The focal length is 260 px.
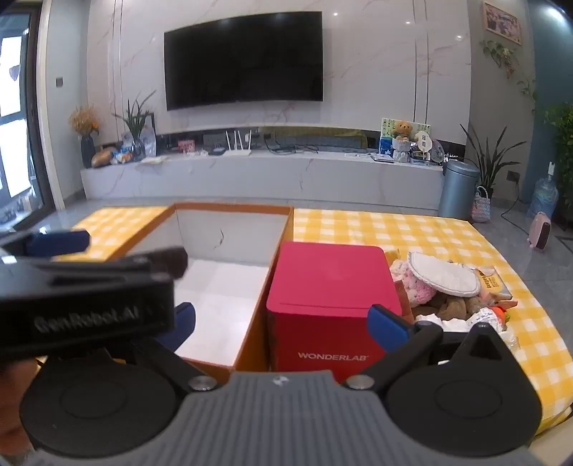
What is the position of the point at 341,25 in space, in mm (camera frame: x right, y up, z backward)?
(430, 1569, -1427)

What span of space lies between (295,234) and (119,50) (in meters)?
2.626

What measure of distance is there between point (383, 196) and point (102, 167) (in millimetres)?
2408

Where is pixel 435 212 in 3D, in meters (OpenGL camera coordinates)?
(1.105, 0.222, -1.699)

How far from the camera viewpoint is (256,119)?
189.6cm

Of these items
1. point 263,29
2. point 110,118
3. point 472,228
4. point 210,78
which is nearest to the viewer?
point 472,228

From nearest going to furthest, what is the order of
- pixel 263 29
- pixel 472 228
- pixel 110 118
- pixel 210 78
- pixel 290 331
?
pixel 290 331
pixel 472 228
pixel 263 29
pixel 210 78
pixel 110 118

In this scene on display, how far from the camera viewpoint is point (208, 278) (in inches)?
17.30

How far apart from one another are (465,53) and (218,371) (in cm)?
243.9

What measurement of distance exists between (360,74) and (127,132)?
2061 millimetres

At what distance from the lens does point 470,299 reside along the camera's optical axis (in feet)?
0.955

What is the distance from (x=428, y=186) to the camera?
166.7 centimetres

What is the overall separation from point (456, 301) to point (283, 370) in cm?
23.9

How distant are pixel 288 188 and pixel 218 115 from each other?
0.831 m

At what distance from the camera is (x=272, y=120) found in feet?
6.188

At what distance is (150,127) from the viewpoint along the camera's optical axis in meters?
2.008

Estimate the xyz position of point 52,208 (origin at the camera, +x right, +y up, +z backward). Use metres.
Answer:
(-2.389, 0.370, -2.018)

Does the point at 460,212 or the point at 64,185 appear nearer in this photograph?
the point at 460,212

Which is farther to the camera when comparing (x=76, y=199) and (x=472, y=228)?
(x=76, y=199)

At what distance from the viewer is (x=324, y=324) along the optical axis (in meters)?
0.216

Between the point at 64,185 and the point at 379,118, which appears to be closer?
the point at 379,118

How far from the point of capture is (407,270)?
1.203 feet

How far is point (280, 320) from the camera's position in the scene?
0.221m
